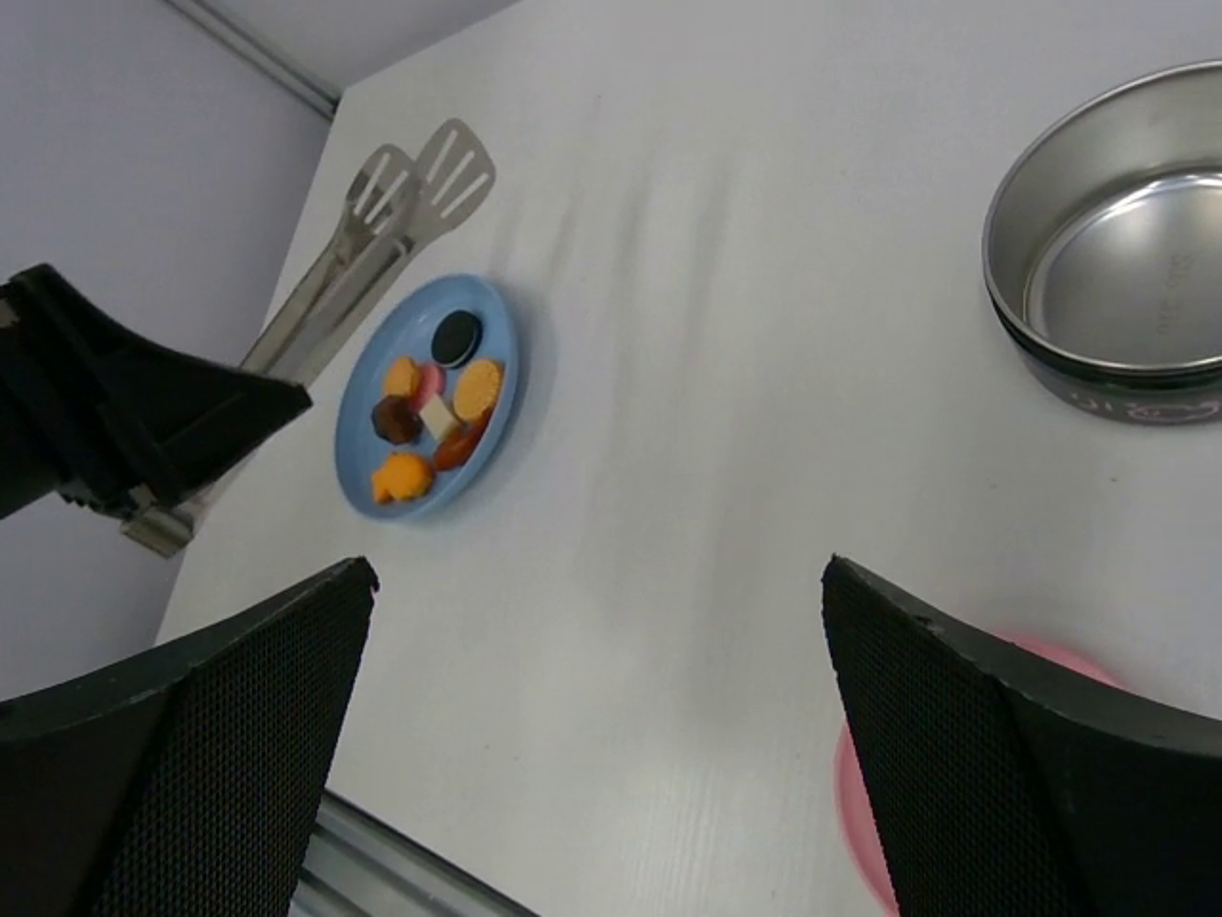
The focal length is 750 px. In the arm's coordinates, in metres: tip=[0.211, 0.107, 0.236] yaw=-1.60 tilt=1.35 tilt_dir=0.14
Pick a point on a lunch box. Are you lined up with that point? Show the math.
Lunch box: at (1127, 268)
Where the gripper would land, going straight down: (914, 688)
Offset right in the image ≈ 0.117 m
Offset up in the image ≈ 0.158 m
Image right, in the arm's axes = (cos(yaw), sin(yaw)) = (cos(-1.60), sin(-1.60)) = (-0.029, -1.000)
Image up, in the arm's axes = (-sin(yaw), cos(yaw)) = (1.000, -0.029)
Move = offset right × image right + offset up × image up = 0.117 × (-0.029, -1.000) + 0.158 × (1.000, -0.029) = (0.155, -0.122) m
Goal = tip + move = (0.211, 0.107) + (0.155, -0.122) = (0.366, -0.015) m
Distance to move = √(0.155² + (-0.122)²) = 0.197 m
Lined up (within 0.02 m)? 0.197 ≥ 0.02, so no
